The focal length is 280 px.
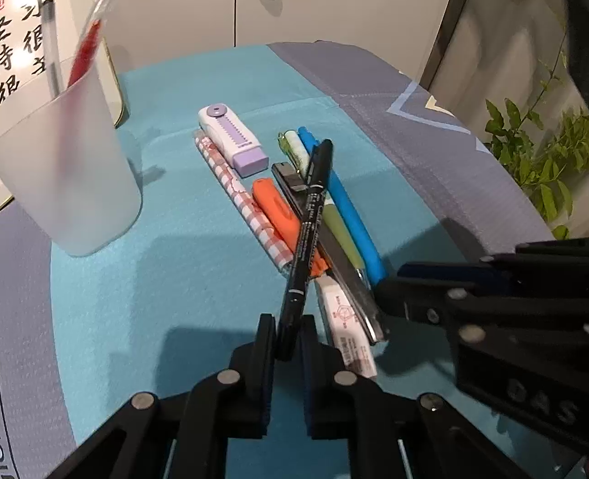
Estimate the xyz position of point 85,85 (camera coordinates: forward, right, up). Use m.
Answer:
(0.078, -0.086, 0.065)

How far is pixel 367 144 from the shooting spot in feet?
0.690

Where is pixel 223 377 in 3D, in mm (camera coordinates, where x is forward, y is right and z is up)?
(74, -21, -41)

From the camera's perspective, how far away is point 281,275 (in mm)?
142

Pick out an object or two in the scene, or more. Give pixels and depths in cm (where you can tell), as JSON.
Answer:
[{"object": "teal mat", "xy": [180, 284], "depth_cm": 13.3}, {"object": "black marker", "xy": [312, 210], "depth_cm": 14.2}, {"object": "white labelled stick", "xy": [345, 325], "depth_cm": 12.1}, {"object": "purple eraser", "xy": [232, 137], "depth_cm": 17.7}, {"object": "leafy plant", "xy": [549, 151]}, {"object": "frosted cup", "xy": [75, 174], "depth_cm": 9.7}]

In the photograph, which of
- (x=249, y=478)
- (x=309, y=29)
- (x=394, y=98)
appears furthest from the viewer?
(x=309, y=29)

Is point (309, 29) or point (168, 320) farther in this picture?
point (309, 29)

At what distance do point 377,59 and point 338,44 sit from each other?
0.079m

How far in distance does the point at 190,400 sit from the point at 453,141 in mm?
295

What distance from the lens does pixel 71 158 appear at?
0.297 ft

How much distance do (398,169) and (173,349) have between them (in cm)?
19.1

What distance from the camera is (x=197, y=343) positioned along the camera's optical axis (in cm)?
11.8

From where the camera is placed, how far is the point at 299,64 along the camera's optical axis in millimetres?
288

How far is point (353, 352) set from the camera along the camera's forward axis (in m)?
0.114

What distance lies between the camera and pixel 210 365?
113 millimetres

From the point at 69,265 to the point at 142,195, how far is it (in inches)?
2.60

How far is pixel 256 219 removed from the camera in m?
0.149

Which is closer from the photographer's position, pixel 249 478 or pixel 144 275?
pixel 249 478
